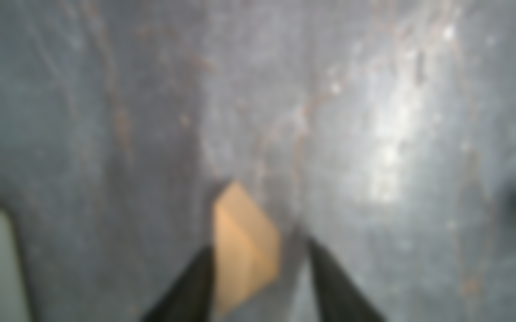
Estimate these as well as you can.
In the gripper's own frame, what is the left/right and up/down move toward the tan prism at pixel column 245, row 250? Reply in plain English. Correction is 0.6 centimeters left and 1.9 centimeters up.
